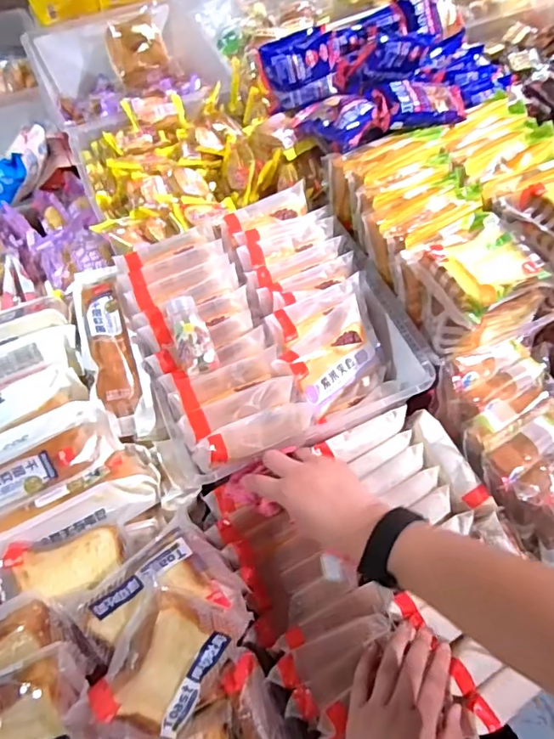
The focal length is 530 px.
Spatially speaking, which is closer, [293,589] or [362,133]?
[293,589]

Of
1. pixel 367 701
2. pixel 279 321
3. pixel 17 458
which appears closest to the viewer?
pixel 367 701

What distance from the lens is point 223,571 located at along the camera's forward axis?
21.20 inches

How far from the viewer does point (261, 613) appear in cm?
54.3

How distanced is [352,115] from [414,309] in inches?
10.24

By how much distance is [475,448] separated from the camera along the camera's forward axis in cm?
58.0

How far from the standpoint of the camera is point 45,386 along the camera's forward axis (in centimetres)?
58.0

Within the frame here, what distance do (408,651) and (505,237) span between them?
0.432 m

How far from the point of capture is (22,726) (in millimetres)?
436

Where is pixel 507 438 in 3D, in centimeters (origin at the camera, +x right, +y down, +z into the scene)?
(25.5, 7.7, 58.7)

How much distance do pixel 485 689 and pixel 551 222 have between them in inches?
18.78

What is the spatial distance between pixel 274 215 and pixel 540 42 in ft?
2.325

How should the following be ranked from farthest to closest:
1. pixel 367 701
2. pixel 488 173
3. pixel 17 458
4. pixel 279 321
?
pixel 488 173 → pixel 279 321 → pixel 17 458 → pixel 367 701

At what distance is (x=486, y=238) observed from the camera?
575 mm

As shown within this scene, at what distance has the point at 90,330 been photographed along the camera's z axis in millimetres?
617

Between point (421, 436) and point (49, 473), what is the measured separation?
406mm

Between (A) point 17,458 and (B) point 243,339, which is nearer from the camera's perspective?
(A) point 17,458

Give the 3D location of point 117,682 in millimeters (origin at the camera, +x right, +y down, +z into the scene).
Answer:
(-135, 265, 448)

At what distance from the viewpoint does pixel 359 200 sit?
64.5 centimetres

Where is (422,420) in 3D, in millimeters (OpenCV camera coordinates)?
(166, 58, 606)

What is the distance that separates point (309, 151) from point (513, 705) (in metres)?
0.676

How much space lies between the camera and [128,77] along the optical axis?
0.965 m
